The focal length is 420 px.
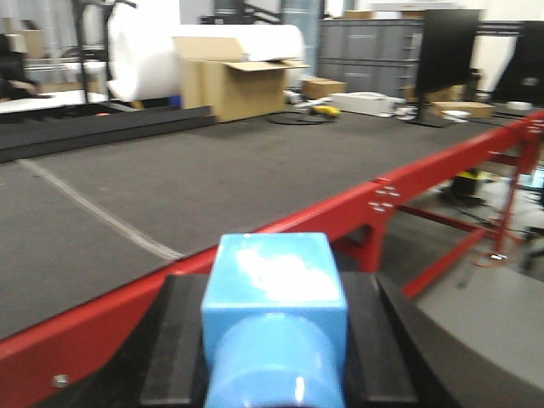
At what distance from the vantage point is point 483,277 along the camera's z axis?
6.477 feet

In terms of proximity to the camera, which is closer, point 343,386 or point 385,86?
point 343,386

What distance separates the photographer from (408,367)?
0.276 ft

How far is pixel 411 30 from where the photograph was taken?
6.882ft

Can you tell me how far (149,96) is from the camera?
6.340 feet

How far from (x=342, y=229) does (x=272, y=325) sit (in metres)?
0.94

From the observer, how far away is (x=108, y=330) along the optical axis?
61.8cm

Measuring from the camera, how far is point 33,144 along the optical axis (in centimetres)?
129.9

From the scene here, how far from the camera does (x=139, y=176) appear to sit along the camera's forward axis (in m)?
1.15

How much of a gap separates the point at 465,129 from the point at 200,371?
5.793 ft

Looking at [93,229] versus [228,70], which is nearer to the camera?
[93,229]

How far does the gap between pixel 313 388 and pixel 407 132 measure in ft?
5.36

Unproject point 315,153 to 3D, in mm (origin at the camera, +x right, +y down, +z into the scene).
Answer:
(140, -118, 1354)

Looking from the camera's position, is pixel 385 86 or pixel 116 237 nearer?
pixel 116 237

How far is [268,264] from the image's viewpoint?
0.343 feet

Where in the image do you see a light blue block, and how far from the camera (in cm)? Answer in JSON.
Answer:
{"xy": [276, 272], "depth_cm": 10.2}

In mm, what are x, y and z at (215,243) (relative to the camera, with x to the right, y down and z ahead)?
(-107, 101, 796)

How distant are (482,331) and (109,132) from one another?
5.116ft
